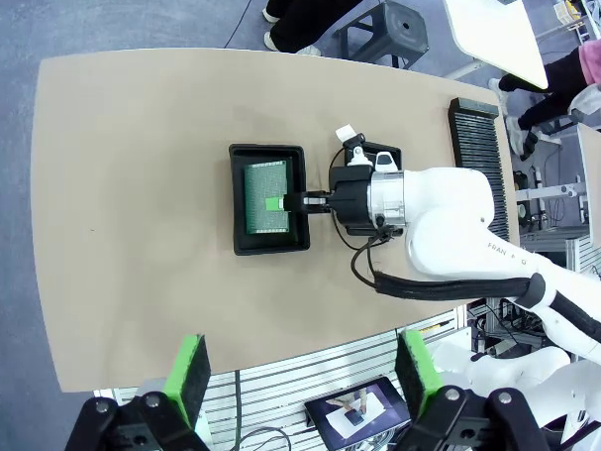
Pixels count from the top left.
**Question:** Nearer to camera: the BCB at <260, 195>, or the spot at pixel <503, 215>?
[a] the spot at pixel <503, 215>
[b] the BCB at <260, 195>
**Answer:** b

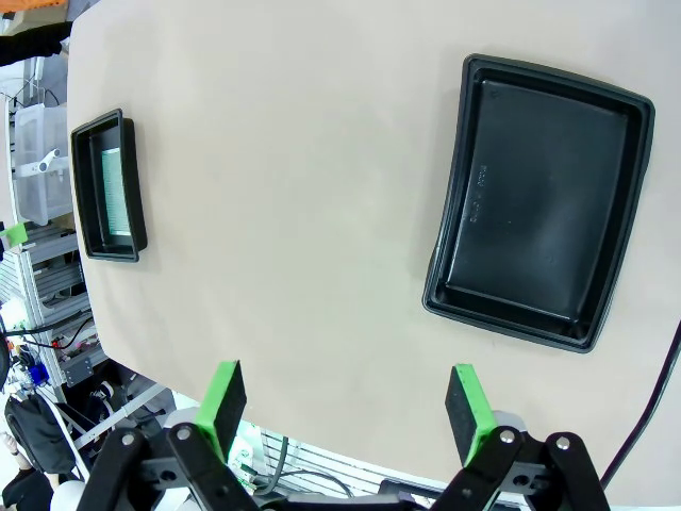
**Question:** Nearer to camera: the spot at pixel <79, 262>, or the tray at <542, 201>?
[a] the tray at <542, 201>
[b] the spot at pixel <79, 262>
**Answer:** a

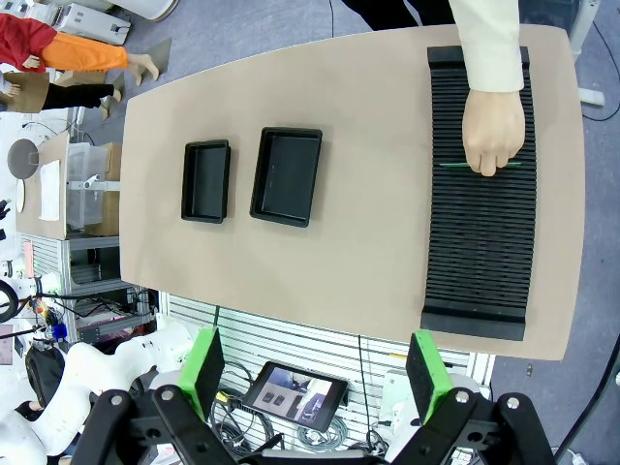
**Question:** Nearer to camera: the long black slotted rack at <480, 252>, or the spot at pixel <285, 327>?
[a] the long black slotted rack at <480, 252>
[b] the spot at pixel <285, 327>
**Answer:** a

